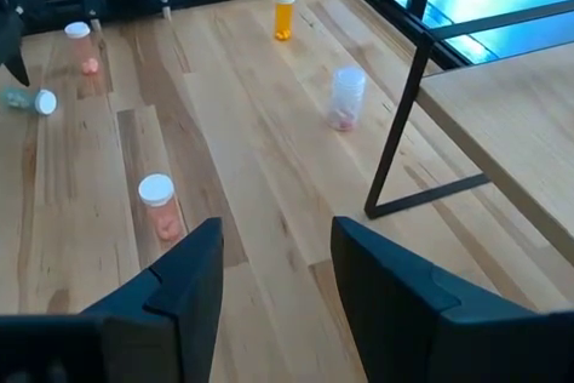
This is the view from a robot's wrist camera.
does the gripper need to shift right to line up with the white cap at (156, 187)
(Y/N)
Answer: N
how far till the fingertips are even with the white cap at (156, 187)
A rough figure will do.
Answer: approx. 18 cm
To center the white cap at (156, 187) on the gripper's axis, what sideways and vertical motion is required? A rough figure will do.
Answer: left 8 cm, then down 7 cm
